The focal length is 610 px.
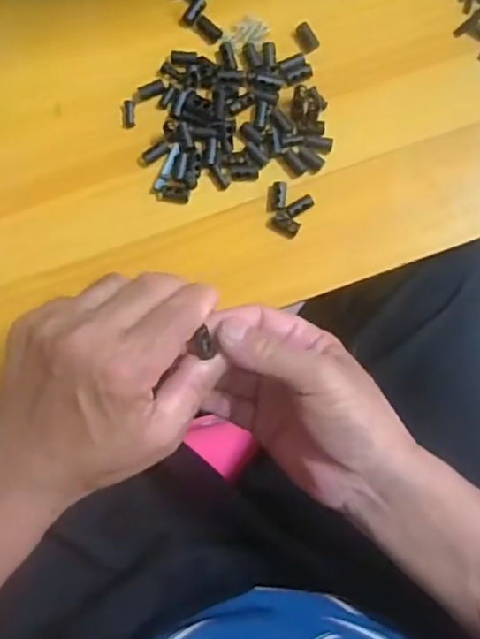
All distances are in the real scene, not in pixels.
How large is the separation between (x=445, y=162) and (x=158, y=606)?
1.222 ft

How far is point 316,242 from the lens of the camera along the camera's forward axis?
0.40 metres

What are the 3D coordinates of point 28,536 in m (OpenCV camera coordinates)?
(-0.104, 0.107, 0.305)

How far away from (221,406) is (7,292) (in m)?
0.17

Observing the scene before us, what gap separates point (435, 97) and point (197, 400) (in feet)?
0.88

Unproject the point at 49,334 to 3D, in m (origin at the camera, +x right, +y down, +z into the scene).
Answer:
(-0.088, 0.007, 0.286)

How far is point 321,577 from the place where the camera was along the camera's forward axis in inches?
18.52

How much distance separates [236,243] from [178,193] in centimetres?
5.1

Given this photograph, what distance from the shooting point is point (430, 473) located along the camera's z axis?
317 mm

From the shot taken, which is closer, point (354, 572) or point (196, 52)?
point (196, 52)

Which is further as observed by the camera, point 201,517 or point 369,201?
point 201,517

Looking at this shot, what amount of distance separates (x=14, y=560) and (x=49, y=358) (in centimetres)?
10.8

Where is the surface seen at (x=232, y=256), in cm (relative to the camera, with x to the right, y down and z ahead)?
(-0.4, -4.2, 40.9)

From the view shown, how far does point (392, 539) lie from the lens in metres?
0.32

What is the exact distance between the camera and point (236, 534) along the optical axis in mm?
469

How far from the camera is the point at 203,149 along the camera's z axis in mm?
408

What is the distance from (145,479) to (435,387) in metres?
0.23

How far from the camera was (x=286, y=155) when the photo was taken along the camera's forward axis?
406 mm

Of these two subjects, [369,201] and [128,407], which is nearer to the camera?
[128,407]

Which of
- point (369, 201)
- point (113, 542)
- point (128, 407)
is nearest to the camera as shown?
point (128, 407)

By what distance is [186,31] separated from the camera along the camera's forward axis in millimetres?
420

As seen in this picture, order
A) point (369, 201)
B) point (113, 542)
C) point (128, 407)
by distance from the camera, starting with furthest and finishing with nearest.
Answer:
point (113, 542), point (369, 201), point (128, 407)

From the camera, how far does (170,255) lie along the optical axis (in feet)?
1.35
